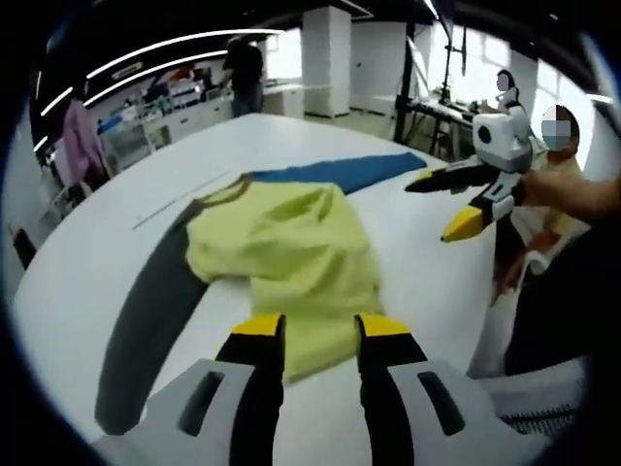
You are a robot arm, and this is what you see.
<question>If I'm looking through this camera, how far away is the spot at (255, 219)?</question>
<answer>0.306 m</answer>
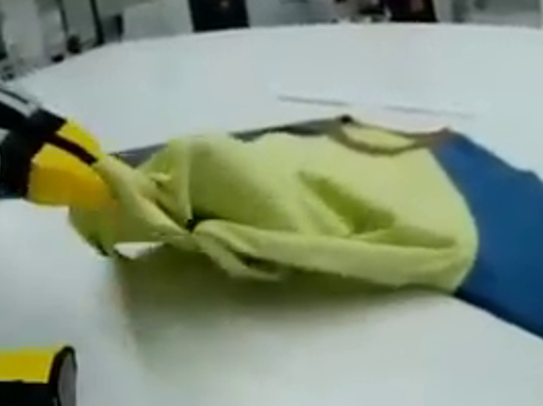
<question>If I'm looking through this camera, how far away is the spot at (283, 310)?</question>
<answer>0.246 m</answer>
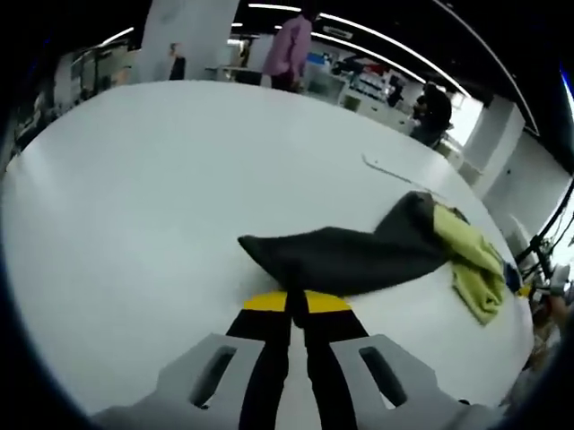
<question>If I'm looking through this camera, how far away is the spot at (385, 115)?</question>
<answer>1.881 m</answer>
